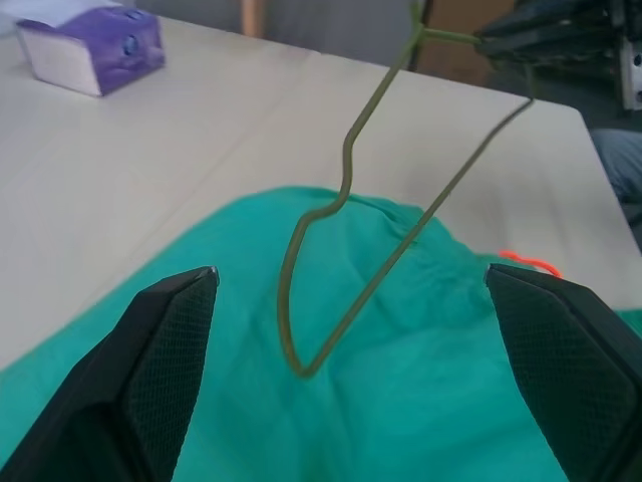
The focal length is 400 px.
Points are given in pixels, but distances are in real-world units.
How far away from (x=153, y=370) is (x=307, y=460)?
0.14 meters

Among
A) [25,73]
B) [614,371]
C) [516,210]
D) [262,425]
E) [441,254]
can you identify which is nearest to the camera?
[614,371]

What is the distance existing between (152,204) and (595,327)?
0.31 m

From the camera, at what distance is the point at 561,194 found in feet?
1.29

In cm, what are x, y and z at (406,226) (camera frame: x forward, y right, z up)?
(28.8, 6.3, 1.2)

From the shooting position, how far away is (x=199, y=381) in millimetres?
90

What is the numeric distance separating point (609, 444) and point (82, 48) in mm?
512

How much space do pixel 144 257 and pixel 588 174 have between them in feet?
1.48

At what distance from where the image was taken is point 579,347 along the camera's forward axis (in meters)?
0.07

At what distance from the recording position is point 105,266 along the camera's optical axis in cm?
26.3

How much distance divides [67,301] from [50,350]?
0.177ft

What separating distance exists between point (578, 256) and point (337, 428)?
259 mm

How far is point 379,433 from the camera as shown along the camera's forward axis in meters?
0.19

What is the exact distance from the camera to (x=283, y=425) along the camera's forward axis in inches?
7.32

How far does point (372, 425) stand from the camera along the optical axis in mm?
191

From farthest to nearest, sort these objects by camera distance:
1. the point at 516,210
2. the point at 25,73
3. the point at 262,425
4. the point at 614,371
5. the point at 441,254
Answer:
the point at 25,73 → the point at 516,210 → the point at 441,254 → the point at 262,425 → the point at 614,371

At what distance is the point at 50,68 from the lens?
43.9 cm

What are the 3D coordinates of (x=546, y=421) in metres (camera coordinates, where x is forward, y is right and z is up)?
(0.077, 0.045, -0.035)

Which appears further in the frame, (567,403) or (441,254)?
(441,254)

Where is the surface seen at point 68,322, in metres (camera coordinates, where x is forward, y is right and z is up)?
(0.230, -0.147, -0.047)

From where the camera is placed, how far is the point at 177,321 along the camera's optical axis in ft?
0.25

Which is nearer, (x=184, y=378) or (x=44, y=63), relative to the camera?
(x=184, y=378)

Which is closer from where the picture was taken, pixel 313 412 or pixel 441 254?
pixel 313 412
